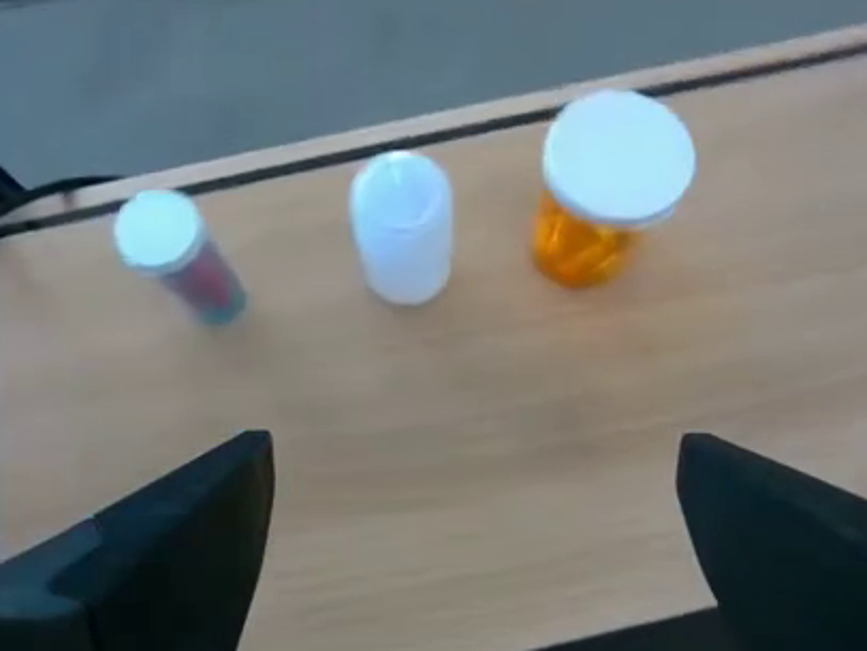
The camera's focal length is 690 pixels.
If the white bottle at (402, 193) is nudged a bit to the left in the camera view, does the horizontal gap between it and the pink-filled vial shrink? Yes.
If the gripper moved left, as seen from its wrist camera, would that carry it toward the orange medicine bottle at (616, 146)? No.
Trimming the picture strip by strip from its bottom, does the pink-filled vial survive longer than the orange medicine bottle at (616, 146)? No.
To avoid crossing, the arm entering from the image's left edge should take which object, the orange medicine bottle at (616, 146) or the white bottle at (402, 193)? The white bottle.
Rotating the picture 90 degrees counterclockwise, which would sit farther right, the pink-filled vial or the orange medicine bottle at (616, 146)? The pink-filled vial.
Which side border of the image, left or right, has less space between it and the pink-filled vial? Left.
